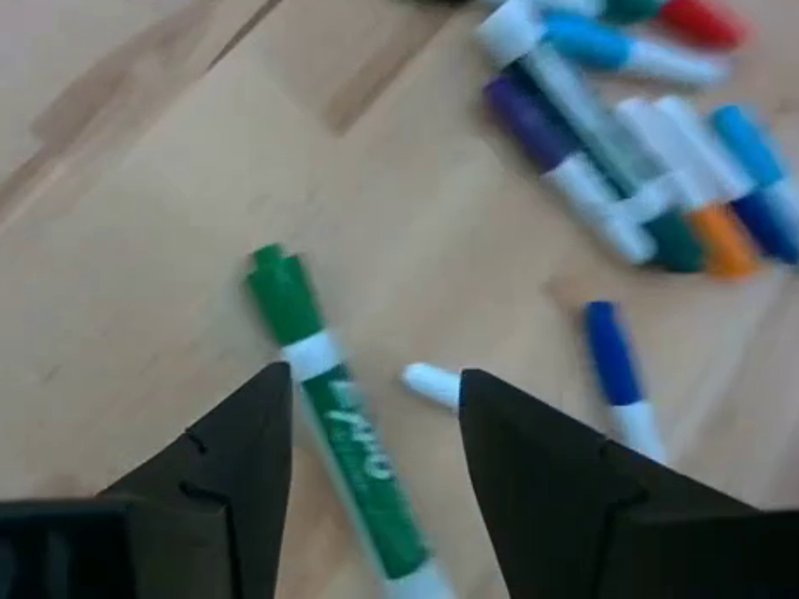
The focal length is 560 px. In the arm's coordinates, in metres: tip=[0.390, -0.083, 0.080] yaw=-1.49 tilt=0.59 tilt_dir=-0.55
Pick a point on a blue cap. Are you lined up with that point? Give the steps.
Blue cap: at (744, 135)
Spot straight below the gripper: (305, 383)
Offset right in the image ≈ 0.180 m
Offset up in the image ≈ 0.094 m
Image right, in the arm's axes = (cos(yaw), sin(yaw)) = (cos(-1.49), sin(-1.49)) = (0.081, -0.997)
Image up, in the arm's axes = (-sin(yaw), cos(yaw)) = (0.997, 0.081)
Move = offset right * image right + offset up * image up = 0.180 * (0.081, -0.997) + 0.094 * (0.997, 0.081) = (0.108, -0.172) m
New position = tip + move = (0.390, -0.083) + (0.108, -0.172) = (0.498, -0.255) m
Distance to move = sqrt(0.108^2 + (-0.172)^2) = 0.203 m
Lined up (within 0.02 m)? 0.203 >= 0.02, so no
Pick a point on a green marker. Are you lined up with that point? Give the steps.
Green marker: at (359, 468)
Spot straight below the gripper: (305, 383)
Offset right in the image ≈ 0.016 m
Offset up in the image ≈ -0.024 m
Image right, in the arm's axes = (cos(yaw), sin(yaw)) = (cos(-1.49), sin(-1.49)) = (0.081, -0.997)
Image up, in the arm's axes = (-sin(yaw), cos(yaw)) = (0.997, 0.081)
Move = offset right * image right + offset up * image up = 0.016 * (0.081, -0.997) + (-0.024) * (0.997, 0.081) = (-0.023, -0.018) m
New position = tip + move = (0.390, -0.083) + (-0.023, -0.018) = (0.367, -0.101) m
Distance to move = sqrt((-0.023)^2 + (-0.018)^2) = 0.029 m
Lined up (within 0.02 m)? 0.029 >= 0.02, so no
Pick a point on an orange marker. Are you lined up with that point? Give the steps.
Orange marker: at (732, 254)
Spot straight below the gripper: (305, 383)
Offset right in the image ≈ 0.173 m
Offset up in the image ≈ 0.046 m
Image right, in the arm's axes = (cos(yaw), sin(yaw)) = (cos(-1.49), sin(-1.49)) = (0.081, -0.997)
Image up, in the arm's axes = (-sin(yaw), cos(yaw)) = (0.997, 0.081)
Move = offset right * image right + offset up * image up = 0.173 * (0.081, -0.997) + 0.046 * (0.997, 0.081) = (0.060, -0.169) m
New position = tip + move = (0.390, -0.083) + (0.060, -0.169) = (0.450, -0.252) m
Distance to move = sqrt(0.060^2 + (-0.169)^2) = 0.179 m
Lined up (within 0.02 m)? 0.179 >= 0.02, so no
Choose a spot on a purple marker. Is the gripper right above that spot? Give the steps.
Purple marker: at (547, 142)
Spot straight below the gripper: (305, 383)
Offset right in the image ≈ 0.086 m
Offset up in the image ≈ 0.079 m
Image right, in the arm's axes = (cos(yaw), sin(yaw)) = (cos(-1.49), sin(-1.49)) = (0.081, -0.997)
Image up, in the arm's axes = (-sin(yaw), cos(yaw)) = (0.997, 0.081)
Move = offset right * image right + offset up * image up = 0.086 * (0.081, -0.997) + 0.079 * (0.997, 0.081) = (0.086, -0.079) m
New position = tip + move = (0.390, -0.083) + (0.086, -0.079) = (0.476, -0.162) m
Distance to move = sqrt(0.086^2 + (-0.079)^2) = 0.117 m
Lined up (within 0.02 m)? 0.117 >= 0.02, so no
